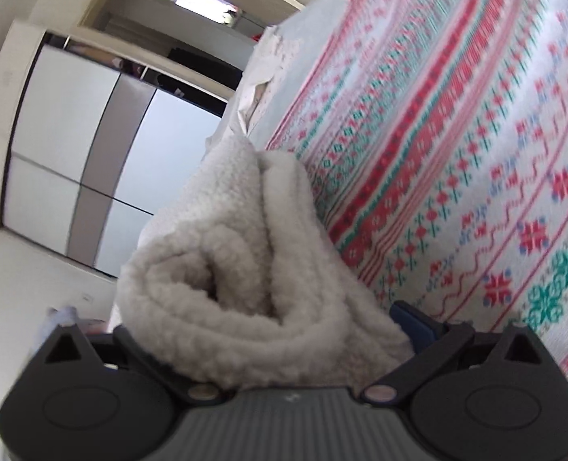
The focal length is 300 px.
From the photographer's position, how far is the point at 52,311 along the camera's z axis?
5.083 ft

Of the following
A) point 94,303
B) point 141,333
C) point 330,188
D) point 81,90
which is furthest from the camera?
point 94,303

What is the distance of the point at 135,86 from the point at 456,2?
2.04 metres

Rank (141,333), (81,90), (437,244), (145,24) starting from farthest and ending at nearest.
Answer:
(145,24)
(81,90)
(437,244)
(141,333)

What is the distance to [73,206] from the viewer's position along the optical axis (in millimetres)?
1932

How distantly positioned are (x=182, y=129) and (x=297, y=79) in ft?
5.38

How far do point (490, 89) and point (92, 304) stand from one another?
100.17 inches

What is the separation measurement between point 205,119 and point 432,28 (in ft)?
6.33

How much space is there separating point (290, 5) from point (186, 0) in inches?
94.34

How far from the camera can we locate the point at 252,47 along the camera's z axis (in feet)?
10.51

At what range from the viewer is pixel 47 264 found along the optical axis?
1948 millimetres

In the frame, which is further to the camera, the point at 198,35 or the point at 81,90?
the point at 198,35

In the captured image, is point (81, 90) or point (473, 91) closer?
point (473, 91)

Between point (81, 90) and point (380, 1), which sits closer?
point (380, 1)

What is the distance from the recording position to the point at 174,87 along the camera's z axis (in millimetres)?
1770

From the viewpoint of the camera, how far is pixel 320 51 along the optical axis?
1.406 feet

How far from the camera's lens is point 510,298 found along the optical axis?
9.3 centimetres

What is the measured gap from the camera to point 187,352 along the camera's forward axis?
0.06 metres

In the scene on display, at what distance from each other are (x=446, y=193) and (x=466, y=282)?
5.0 cm

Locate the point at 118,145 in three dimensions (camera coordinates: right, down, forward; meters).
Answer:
(-1.154, -0.595, 1.819)

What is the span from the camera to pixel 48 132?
1.62m

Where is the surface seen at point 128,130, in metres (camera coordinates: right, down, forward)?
(-1.069, -0.687, 1.792)

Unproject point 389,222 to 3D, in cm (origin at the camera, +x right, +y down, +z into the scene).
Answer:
(6.4, -0.5, 17.4)
